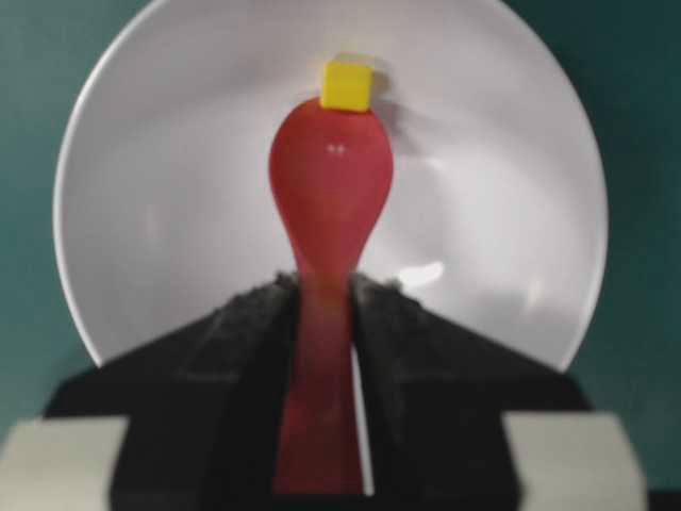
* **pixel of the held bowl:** Not found
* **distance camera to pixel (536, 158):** 210 millimetres
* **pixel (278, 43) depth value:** 215 millimetres
